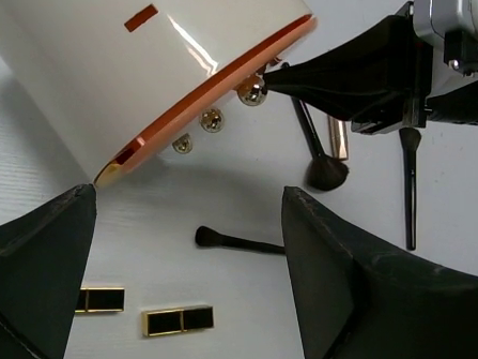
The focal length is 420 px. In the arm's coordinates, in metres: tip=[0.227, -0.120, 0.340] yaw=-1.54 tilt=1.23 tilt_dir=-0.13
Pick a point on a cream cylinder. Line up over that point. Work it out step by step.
Cream cylinder: pixel (129, 3)
Spot straight below the gripper: (69, 252)
Error right in the picture ≈ -0.007 m (as if seen from straight overhead; perspective puts the point's pixel right of the landing spot)
Error up in the picture ≈ 0.137 m
Picture right, in the arm's axes = (cos(yaw), sin(yaw)) = (cos(-1.54), sin(-1.54)) = (0.031, -1.000)
Picture up, in the arm's axes = (-sin(yaw), cos(yaw)) = (1.000, 0.031)
Move = error right × picture right + error up × picture up = -0.007 × (0.031, -1.000) + 0.137 × (1.000, 0.031) = (0.137, 0.011) m
Goal = tip + move = (0.227, -0.120) + (0.137, 0.011) = (0.364, -0.109) m
Length of the move = √(0.137² + 0.011²) = 0.137 m
Lined up already (within 0.02 m)? 0.137 ≥ 0.02, so no
